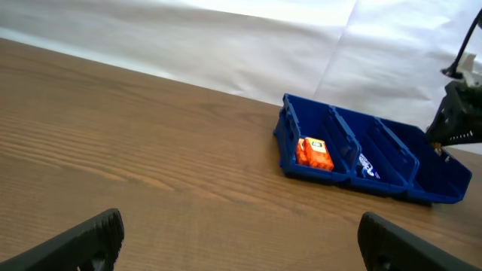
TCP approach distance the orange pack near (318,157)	10.3 inches.
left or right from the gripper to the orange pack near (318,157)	Right.
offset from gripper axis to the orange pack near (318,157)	Right 4.5 inches and down 5.0 inches.
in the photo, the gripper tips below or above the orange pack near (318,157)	Below.
